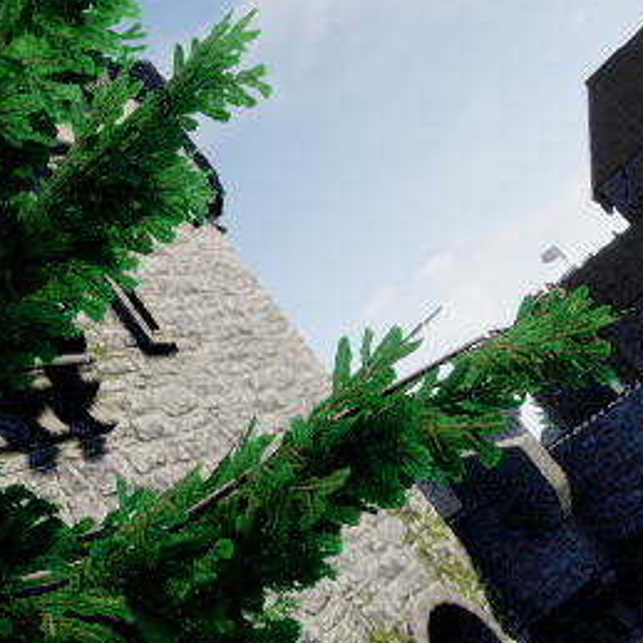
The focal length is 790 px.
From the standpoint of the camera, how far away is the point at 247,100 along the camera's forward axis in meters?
2.39

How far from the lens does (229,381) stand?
13554 millimetres

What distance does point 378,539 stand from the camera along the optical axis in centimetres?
1343

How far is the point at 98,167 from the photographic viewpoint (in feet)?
7.91

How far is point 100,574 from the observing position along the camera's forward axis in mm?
1726

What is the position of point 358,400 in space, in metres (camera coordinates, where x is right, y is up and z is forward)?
(0.07, -0.17, 1.65)

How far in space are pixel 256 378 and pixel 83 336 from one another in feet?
15.1

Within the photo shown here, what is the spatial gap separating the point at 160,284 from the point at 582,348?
13071 millimetres

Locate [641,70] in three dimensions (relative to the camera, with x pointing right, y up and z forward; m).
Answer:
(16.46, 12.62, 46.22)

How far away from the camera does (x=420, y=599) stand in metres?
12.8

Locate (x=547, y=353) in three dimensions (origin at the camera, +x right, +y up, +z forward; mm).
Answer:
(438, -77, 1632)

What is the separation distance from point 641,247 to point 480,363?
43.5 meters

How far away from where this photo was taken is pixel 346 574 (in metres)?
11.9

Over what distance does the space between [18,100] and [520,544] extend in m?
16.2

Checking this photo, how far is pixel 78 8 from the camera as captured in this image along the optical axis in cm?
170

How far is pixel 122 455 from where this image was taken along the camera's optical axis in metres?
10.0

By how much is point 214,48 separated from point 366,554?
11.5 meters

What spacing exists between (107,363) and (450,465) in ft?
34.0
